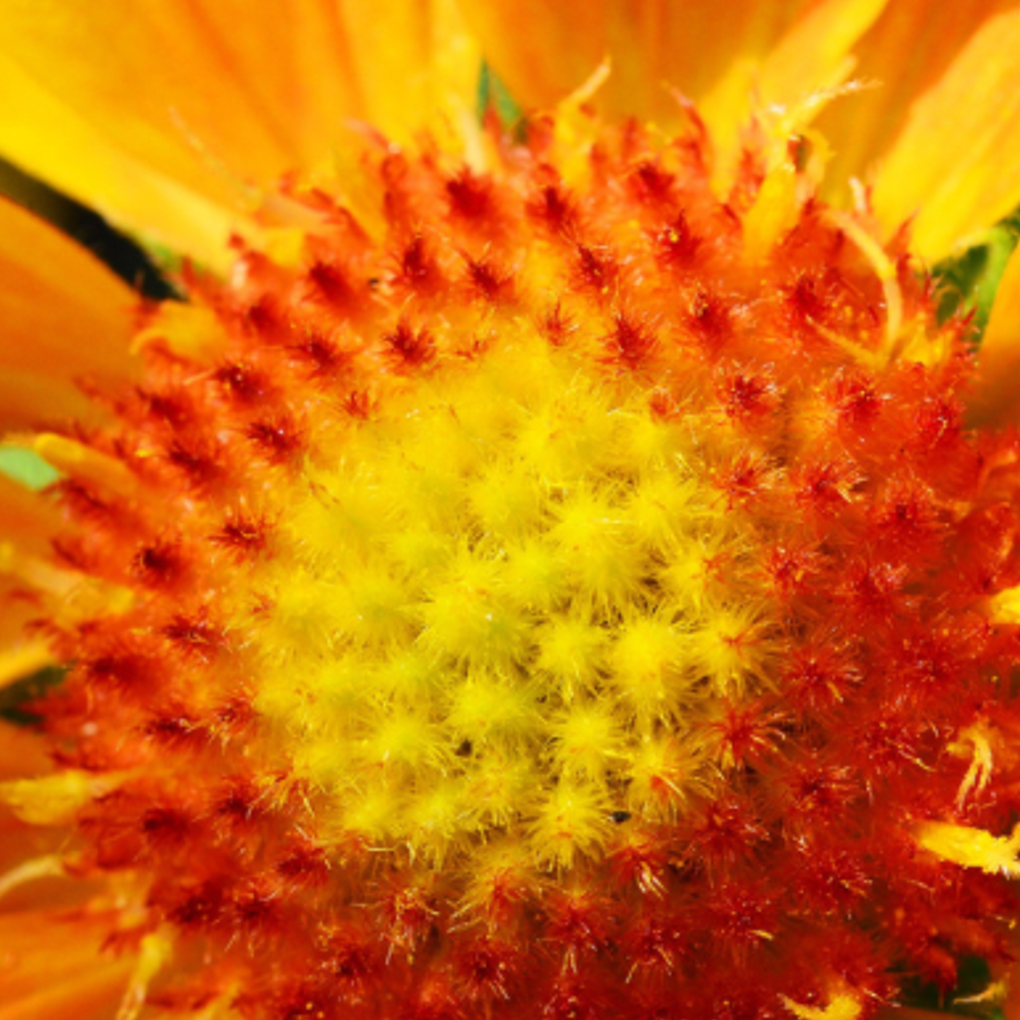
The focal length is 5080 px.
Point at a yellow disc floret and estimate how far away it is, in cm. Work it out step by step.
Location: (503, 617)
Opposite edges: (400, 844), (611, 376)
Span in the image = sqrt((611 - 400)^2 + (844 - 376)^2) = 513 px
True span: about 1.4 cm
Distance from the camera = focal length * true span / span in the image = 5080 * 1.4 / 513 = 13.9 cm
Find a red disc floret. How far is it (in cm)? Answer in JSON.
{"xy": [775, 751], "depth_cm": 13.6}
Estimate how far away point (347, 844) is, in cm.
13.8
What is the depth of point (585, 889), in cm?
13.6
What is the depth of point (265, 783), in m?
0.139
